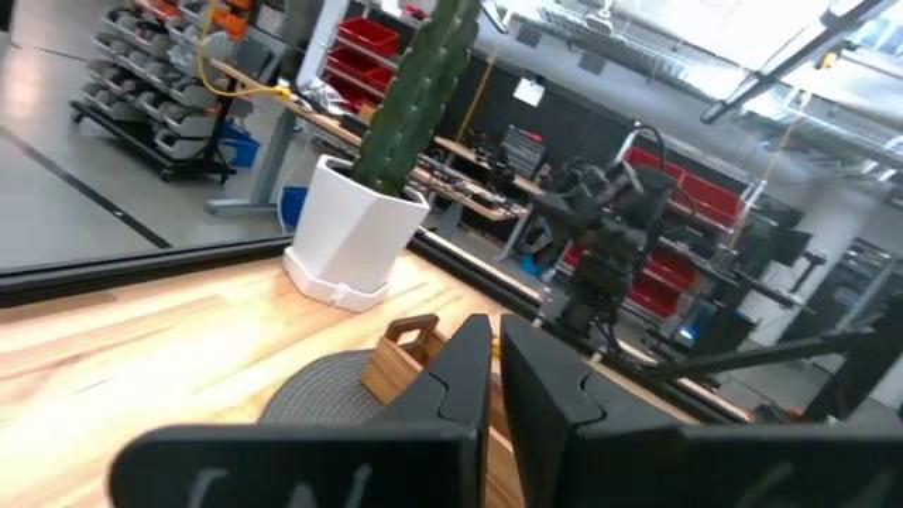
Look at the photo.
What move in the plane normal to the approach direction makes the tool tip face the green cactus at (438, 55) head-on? left: 29 mm and up: 90 mm
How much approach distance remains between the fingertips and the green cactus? roughly 401 mm
